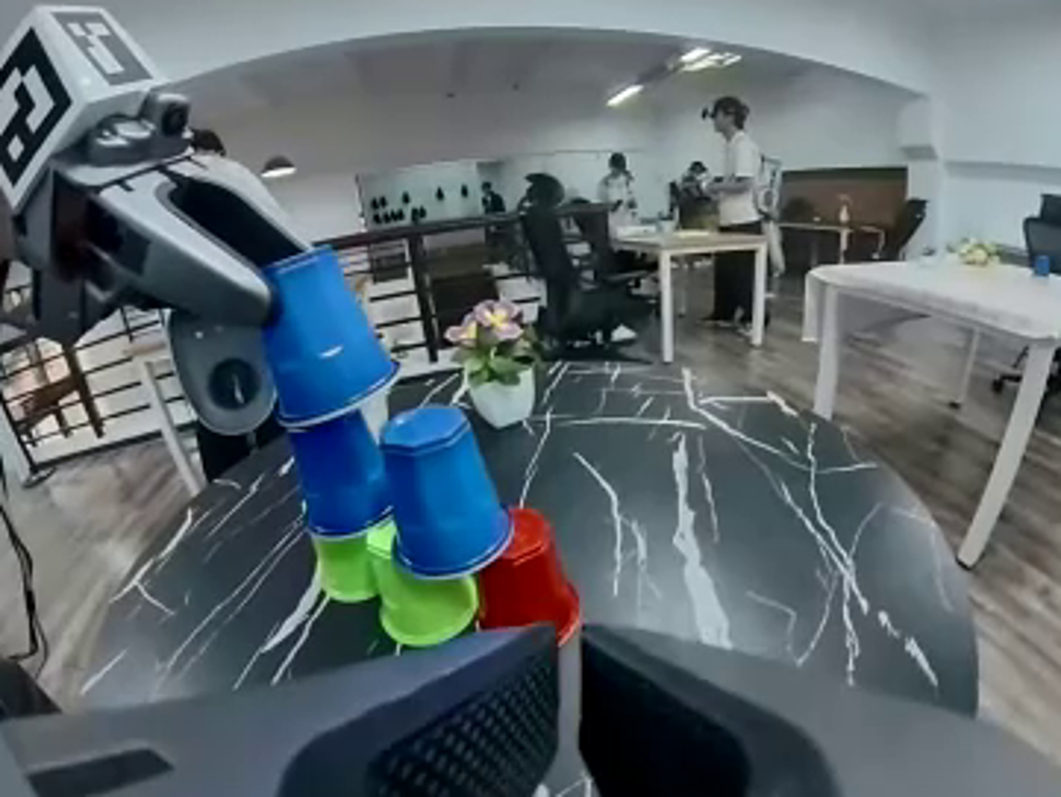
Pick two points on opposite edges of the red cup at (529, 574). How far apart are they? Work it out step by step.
True size ≈ 5.3 cm
Opposite edges: (477, 578), (565, 573)
Apparent size = √((565 - 477)² + (578 - 573)²) = 88 px
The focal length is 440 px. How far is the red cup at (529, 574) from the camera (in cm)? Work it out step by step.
Depth = focal length × true size / apparent size = 440 × 5.3 / 88 = 26.5 cm
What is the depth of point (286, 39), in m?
1.68
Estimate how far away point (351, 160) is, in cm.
351.1
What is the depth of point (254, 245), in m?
0.22
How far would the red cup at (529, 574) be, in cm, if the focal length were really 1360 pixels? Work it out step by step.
Depth = focal length × true size / apparent size = 1360 × 5.3 / 88 = 81.9 cm
